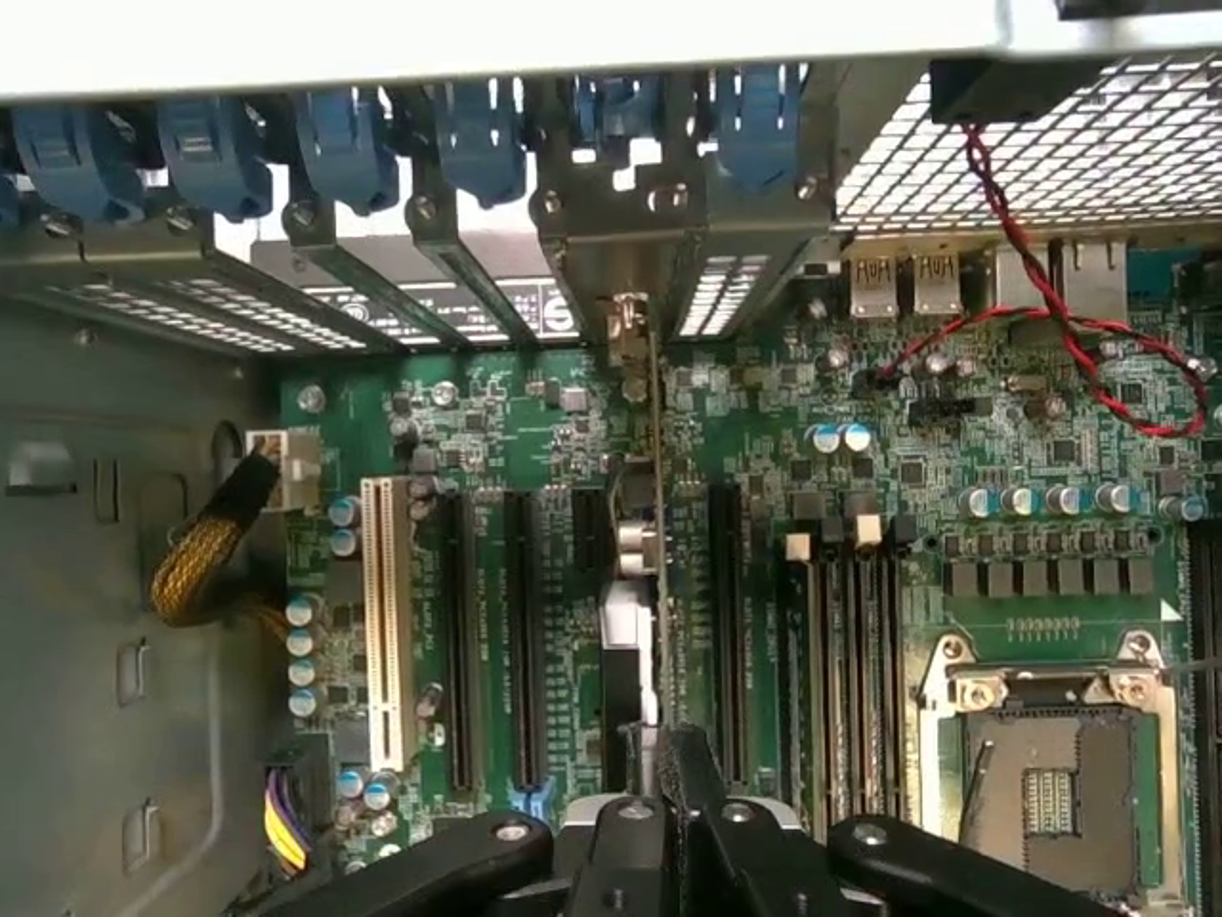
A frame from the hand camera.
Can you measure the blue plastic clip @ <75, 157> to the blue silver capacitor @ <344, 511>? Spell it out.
thirteen centimetres
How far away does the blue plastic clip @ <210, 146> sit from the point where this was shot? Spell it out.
eleven centimetres
